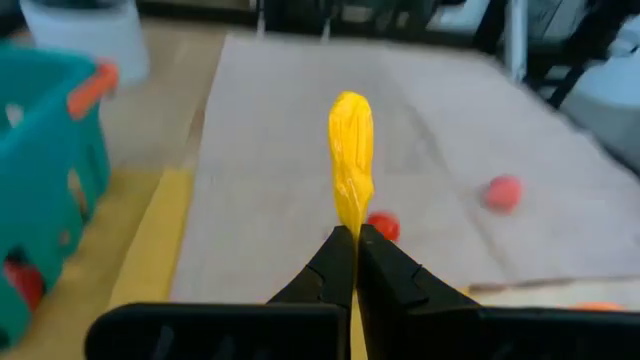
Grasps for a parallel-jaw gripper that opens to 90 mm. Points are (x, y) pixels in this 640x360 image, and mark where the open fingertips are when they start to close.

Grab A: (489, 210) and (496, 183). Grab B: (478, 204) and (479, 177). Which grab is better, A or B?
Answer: A

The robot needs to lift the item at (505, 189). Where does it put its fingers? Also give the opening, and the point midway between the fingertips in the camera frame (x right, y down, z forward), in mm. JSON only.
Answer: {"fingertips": [[475, 182], [526, 215]], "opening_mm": 50, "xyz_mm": [160, 13, 290]}

